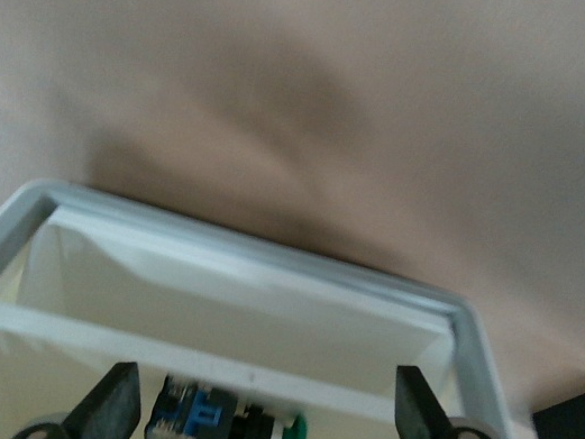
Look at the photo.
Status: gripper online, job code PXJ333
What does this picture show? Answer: It shows a white container with a grey rim and a divider, seen from above between two dark gripper fingers, with some small blue, black and green items inside.
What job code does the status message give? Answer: The job code is PXJ333.
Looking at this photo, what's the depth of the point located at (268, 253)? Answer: roughly 10.6 in
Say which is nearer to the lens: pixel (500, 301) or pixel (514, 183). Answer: pixel (514, 183)
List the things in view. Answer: White container with grey rim, divider, small coloured items, two dark gripper fingers, beige surface
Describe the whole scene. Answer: A white container with a grey rim sits on a plain beige or brownish surface, and a white divider runs across it. The section beyond the divider looks empty, while the nearer one holds a cluster of small blue, black and green items. Two dark gripper fingers reach in from the bottom edge, and soft shadows fall on the surface behind the container.
